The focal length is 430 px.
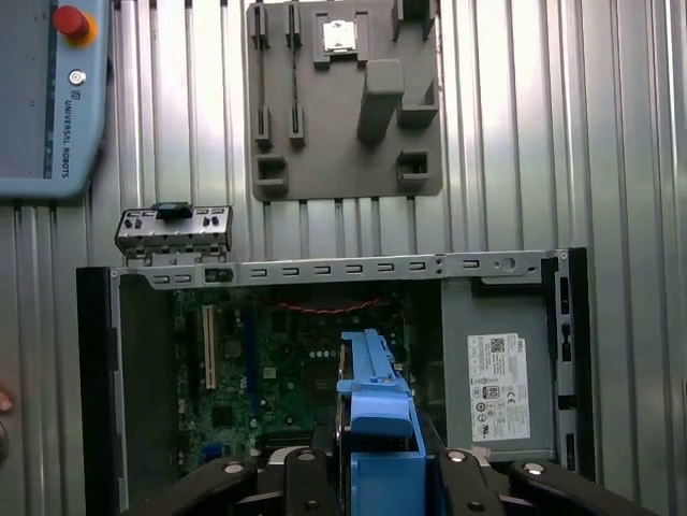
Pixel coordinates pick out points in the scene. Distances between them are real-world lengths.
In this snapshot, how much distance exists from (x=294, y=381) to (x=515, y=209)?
1.010 feet

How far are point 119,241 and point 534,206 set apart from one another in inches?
16.42

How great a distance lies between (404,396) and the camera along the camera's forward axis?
13.2 cm

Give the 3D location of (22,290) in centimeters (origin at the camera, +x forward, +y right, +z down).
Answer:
(46.9, -36.0, 3.0)

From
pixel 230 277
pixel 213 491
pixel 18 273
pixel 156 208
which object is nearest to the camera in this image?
pixel 213 491

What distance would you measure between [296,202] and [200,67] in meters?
0.188

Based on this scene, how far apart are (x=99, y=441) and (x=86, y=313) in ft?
0.296

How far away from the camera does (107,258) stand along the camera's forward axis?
0.471 metres

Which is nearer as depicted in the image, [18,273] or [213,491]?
[213,491]

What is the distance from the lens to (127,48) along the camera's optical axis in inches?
18.57

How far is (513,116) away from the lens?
1.556 feet

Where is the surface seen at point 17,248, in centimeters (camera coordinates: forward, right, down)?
(46.9, -36.5, -1.7)

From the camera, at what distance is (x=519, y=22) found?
47.6 cm

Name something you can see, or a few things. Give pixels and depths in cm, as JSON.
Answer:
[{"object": "small metal bracket", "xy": [174, 231], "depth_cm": 33.6}, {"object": "disk", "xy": [370, 410], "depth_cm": 12.1}, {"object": "grey fixture plate", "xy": [344, 97], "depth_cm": 46.6}, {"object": "power supply", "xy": [498, 377], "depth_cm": 31.1}]

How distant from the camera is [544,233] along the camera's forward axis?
472mm

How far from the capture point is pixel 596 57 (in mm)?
476

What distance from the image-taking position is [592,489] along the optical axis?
0.094 m

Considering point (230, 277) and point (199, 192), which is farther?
point (199, 192)
